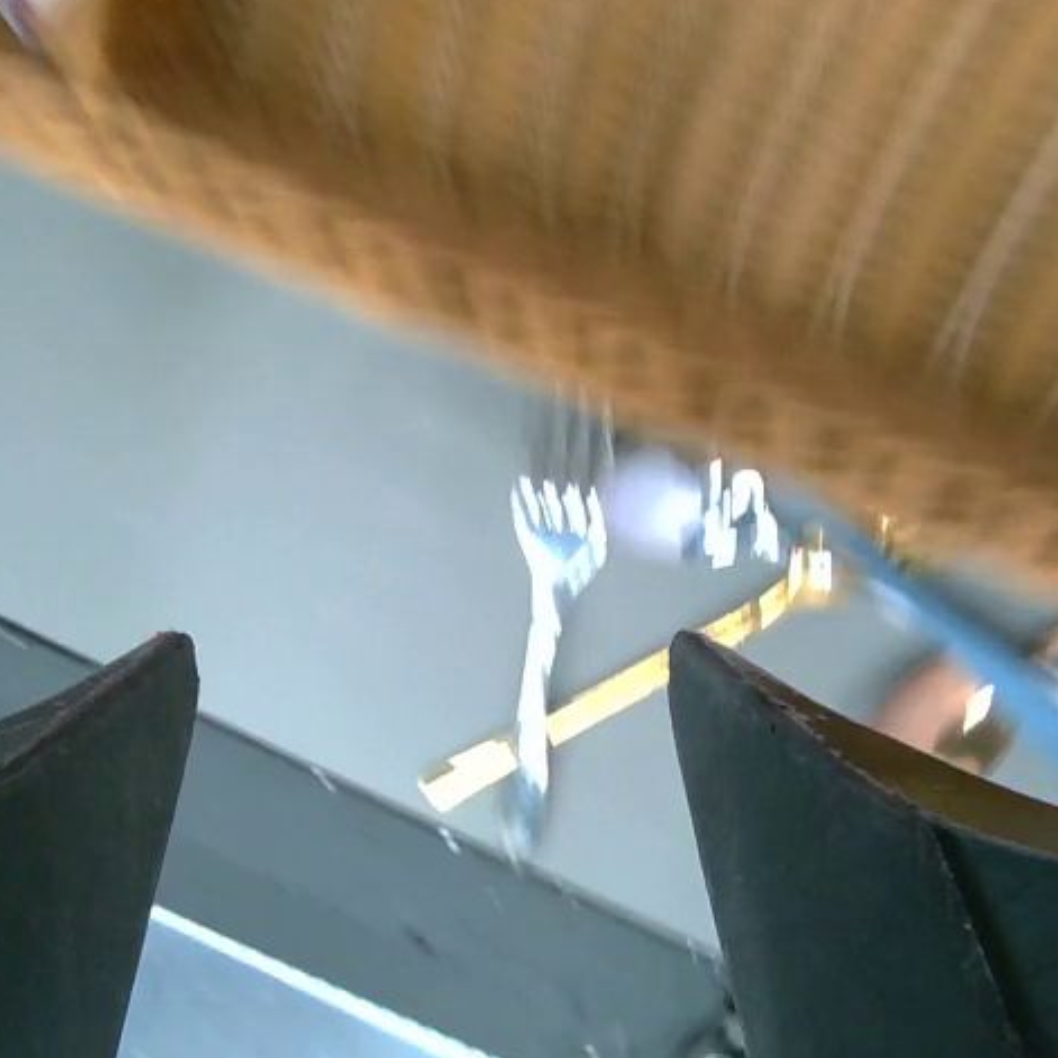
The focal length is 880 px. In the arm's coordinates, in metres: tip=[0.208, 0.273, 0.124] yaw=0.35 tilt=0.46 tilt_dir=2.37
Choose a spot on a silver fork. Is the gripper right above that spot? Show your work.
Silver fork: at (540, 639)
Spot straight below the gripper: (521, 430)
Error right in the image ≈ 0.009 m
Error up in the image ≈ -0.070 m
Image right, in the arm's axes = (cos(yaw), sin(yaw)) = (cos(0.35), sin(0.35)) = (0.939, 0.343)
Image up, in the arm's axes = (-sin(yaw), cos(yaw)) = (-0.343, 0.939)
Move = error right · image right + error up · image up = 0.009 · (0.939, 0.343) + (-0.070) · (-0.343, 0.939) = (0.032, -0.063) m
Goal = tip + move = (0.208, 0.273) + (0.032, -0.063) = (0.240, 0.210) m
Length of the move = √(0.032² + (-0.063)²) = 0.071 m
Lined up (within 0.02 m)? 0.071 ≥ 0.02, so no
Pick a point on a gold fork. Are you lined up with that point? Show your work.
Gold fork: at (591, 706)
Spot straight below the gripper: (521, 430)
Error right in the image ≈ 0.027 m
Error up in the image ≈ -0.095 m
Image right, in the arm's axes = (cos(yaw), sin(yaw)) = (cos(0.35), sin(0.35)) = (0.939, 0.343)
Image up, in the arm's axes = (-sin(yaw), cos(yaw)) = (-0.343, 0.939)
Move = error right · image right + error up · image up = 0.027 · (0.939, 0.343) + (-0.095) · (-0.343, 0.939) = (0.058, -0.080) m
Goal = tip + move = (0.208, 0.273) + (0.058, -0.080) = (0.266, 0.193) m
Length of the move = √(0.058² + (-0.080)²) = 0.099 m
Lined up (within 0.02 m)? 0.099 ≥ 0.02, so no
